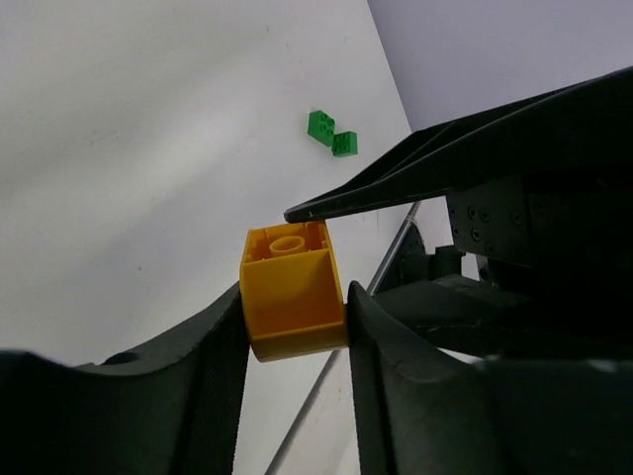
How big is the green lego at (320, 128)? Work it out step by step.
Real span: about 3.9 cm
Opposite edges: (319, 142), (322, 112)
Apparent span = sqrt((322 - 319)^2 + (142 - 112)^2) = 30 px
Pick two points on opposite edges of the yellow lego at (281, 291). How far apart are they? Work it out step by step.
Real span: about 3.1 cm
Opposite edges: (242, 298), (339, 281)
Apparent span = sqrt((339 - 242)^2 + (298 - 281)^2) = 98 px
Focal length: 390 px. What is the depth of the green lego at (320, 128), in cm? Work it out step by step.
Distance from the camera = focal length * real span / apparent span = 390 * 3.9 / 30 = 50.7 cm
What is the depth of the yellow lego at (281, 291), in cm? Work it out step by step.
Distance from the camera = focal length * real span / apparent span = 390 * 3.1 / 98 = 12.3 cm
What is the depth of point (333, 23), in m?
0.585
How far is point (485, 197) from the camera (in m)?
0.158
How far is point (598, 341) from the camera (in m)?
0.111
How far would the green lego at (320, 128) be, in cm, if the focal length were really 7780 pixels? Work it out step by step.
Distance from the camera = focal length * real span / apparent span = 7780 * 3.9 / 30 = 1011.4 cm
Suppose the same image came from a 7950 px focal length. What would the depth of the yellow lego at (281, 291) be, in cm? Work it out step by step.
Distance from the camera = focal length * real span / apparent span = 7950 * 3.1 / 98 = 251.5 cm
